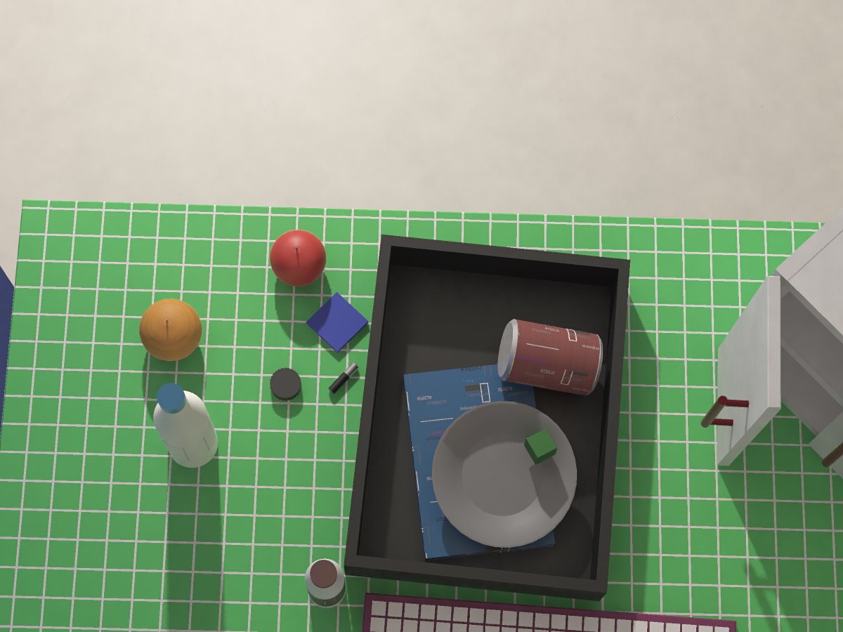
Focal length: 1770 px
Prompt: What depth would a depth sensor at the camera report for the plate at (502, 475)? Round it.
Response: About 2.1 m from the camera.

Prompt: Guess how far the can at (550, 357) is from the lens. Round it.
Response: Depth: 2.1 m.

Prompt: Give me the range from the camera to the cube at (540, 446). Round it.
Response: It's about 2.0 m away.

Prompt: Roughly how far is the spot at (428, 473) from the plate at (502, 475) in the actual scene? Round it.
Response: approx 0.1 m

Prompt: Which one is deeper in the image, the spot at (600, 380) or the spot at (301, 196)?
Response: The spot at (301, 196) is further.

